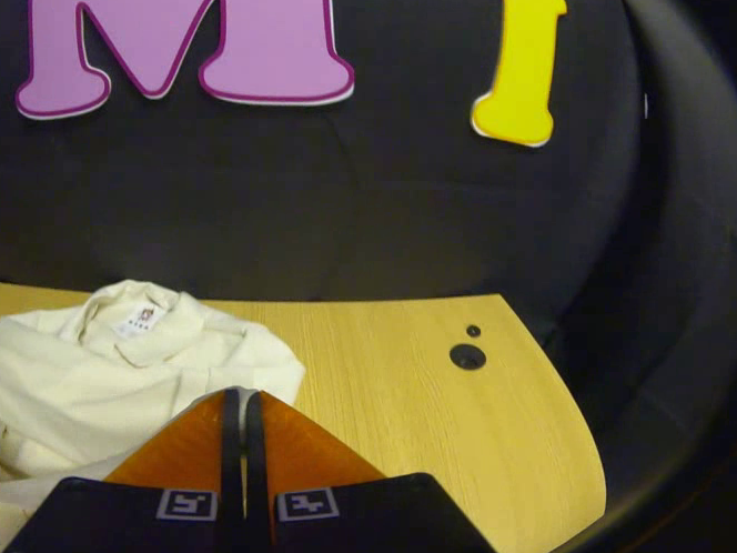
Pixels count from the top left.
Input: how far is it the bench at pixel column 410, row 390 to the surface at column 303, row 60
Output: 41.8 cm
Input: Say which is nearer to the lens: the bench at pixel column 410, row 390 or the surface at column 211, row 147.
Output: the surface at column 211, row 147
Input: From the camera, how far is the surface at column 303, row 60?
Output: 27.7 cm
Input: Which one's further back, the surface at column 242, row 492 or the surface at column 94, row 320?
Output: the surface at column 94, row 320
